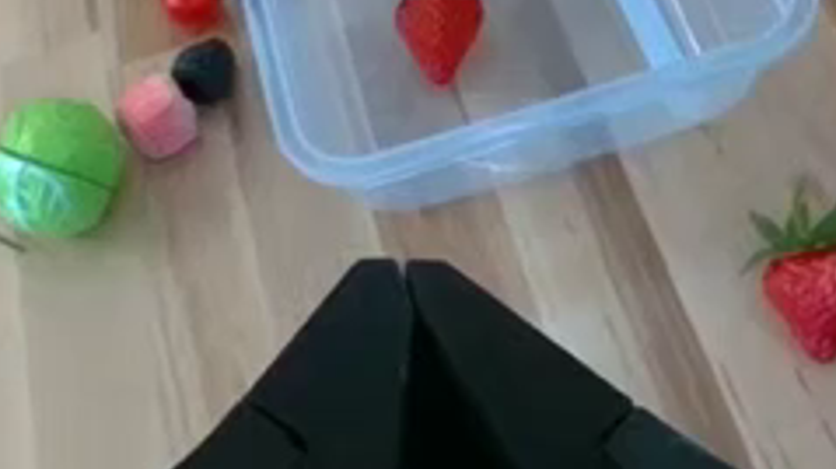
<question>Would a rightward swipe starting at the strawberry located at (442, 12), as seen by the camera, head toward the large bright green fruit located at (54, 162)?
[1] yes [2] no</question>
<answer>[2]</answer>
<question>Counting the strawberry located at (442, 12) and the large bright green fruit located at (54, 162), how many lie further right in the image than the large bright green fruit located at (54, 162): none or one?
[1] none [2] one</question>
<answer>[2]</answer>
